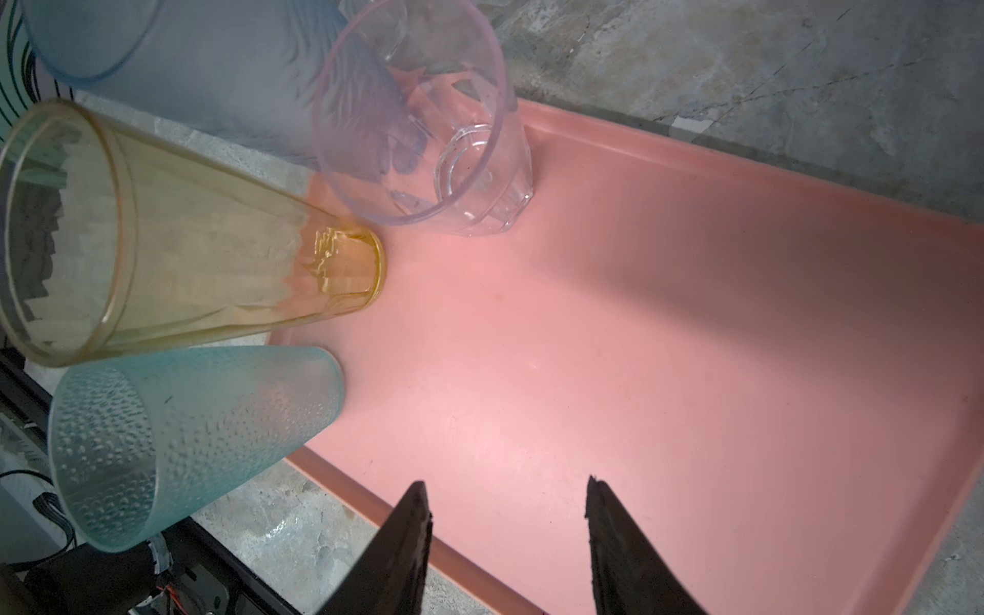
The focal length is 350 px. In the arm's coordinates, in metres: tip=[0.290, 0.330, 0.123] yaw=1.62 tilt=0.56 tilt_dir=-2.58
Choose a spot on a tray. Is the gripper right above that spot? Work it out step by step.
Tray: at (712, 336)
Going straight down, the gripper lands at: (556, 399)
Gap right in the picture ≈ 0.082 m
Gap up in the picture ≈ 0.037 m
Picture right, in the arm's axes = (cos(yaw), sin(yaw)) = (cos(1.62), sin(1.62)) = (-0.049, 0.999)
Picture up, in the arm's axes = (-sin(yaw), cos(yaw)) = (-0.999, -0.049)
Move = gap right × picture right + gap up × picture up = 0.082 × (-0.049, 0.999) + 0.037 × (-0.999, -0.049) = (-0.041, 0.080) m
Goal = tip + move = (0.290, 0.330) + (-0.041, 0.080) = (0.249, 0.410) m
Distance to move = √((-0.041)² + 0.080²) = 0.090 m
Lined up (within 0.02 m)? 0.090 ≥ 0.02, so no
